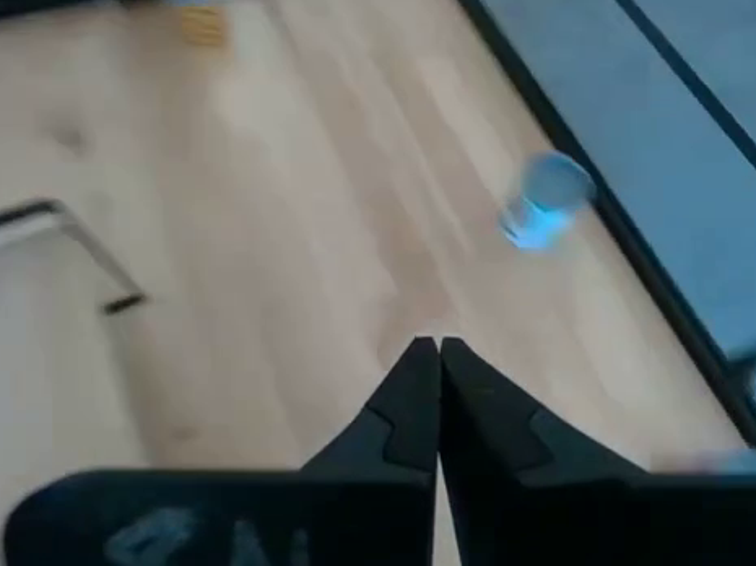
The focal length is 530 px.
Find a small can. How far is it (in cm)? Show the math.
Location: (558, 191)
Endpoints: (512, 241), (574, 161)
Span in pixels = √((574 - 512)² + (241 - 161)²) = 101 px
Real span ≈ 10.0 cm
Depth = focal length × real span / span in pixels = 530 × 10.0 / 101 = 52.5 cm
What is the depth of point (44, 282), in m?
0.349
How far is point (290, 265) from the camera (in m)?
0.528
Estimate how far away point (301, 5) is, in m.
0.665
